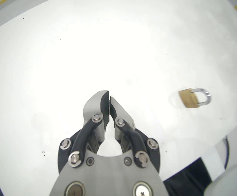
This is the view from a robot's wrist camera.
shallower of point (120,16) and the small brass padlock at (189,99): The small brass padlock at (189,99)
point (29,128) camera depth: 0.197 m
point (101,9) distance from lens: 0.237 m
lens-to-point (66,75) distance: 0.215 m
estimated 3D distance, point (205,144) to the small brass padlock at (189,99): 0.130 m
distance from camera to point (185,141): 0.203 m
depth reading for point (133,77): 0.219 m
